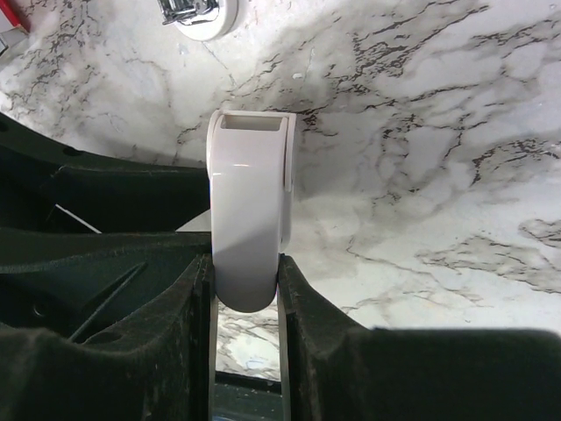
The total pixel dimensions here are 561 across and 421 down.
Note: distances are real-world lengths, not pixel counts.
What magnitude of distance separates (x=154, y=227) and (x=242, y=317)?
0.10 meters

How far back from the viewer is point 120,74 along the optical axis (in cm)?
17.9

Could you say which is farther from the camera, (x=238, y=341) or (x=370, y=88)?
(x=238, y=341)

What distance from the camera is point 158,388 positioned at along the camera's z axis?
0.194ft

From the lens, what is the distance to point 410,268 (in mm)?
176

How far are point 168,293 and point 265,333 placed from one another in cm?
17.0

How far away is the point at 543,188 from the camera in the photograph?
13.4 cm

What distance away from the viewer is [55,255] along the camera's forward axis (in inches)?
5.28

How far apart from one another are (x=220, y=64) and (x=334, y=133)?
0.06 meters

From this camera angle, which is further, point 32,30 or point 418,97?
point 32,30

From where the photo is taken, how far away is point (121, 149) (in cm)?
20.9

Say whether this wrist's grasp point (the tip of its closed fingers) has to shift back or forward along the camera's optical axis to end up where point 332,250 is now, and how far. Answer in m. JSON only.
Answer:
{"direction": "forward", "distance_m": 0.040}

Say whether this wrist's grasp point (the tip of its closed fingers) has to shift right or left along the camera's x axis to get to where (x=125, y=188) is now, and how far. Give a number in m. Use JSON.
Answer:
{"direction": "left", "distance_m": 0.061}

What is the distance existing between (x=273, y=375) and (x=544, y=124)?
0.789 ft

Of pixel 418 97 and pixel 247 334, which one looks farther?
pixel 247 334

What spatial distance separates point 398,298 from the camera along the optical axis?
189 millimetres

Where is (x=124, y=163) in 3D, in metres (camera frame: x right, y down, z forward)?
(-0.075, -0.023, 0.179)

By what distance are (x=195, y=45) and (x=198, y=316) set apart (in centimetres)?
11.3

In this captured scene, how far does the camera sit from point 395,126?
0.14m

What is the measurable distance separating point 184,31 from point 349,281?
5.42 inches

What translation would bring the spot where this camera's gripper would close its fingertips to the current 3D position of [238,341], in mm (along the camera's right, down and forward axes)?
(-18, 76, 128)

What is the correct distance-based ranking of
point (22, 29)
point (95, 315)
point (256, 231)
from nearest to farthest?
point (256, 231)
point (95, 315)
point (22, 29)

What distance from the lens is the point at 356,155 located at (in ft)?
0.51

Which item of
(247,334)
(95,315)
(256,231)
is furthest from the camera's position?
(247,334)

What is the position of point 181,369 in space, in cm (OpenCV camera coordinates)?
(-2.0, 3.2, 7.5)

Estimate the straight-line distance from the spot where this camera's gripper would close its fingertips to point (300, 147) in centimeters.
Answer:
5.3

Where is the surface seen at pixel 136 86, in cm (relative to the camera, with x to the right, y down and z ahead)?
(-6.9, -6.0, 17.9)
